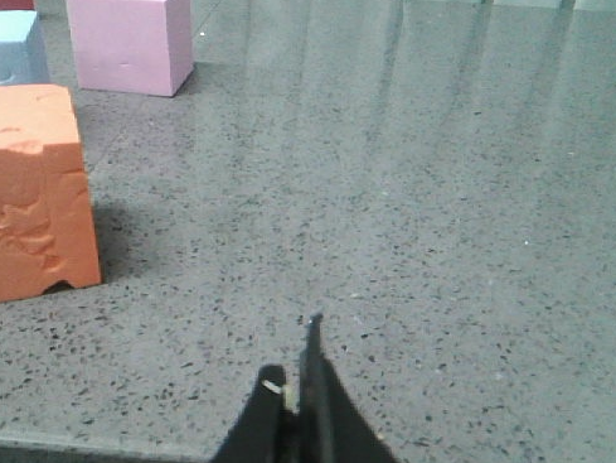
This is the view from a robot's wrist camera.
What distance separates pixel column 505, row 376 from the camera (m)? 0.207 m
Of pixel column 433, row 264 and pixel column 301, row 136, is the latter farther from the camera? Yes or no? yes
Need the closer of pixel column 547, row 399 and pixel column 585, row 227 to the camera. pixel column 547, row 399
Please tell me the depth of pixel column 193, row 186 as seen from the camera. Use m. 0.305 m
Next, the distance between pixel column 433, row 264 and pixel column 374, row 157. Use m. 0.103 m
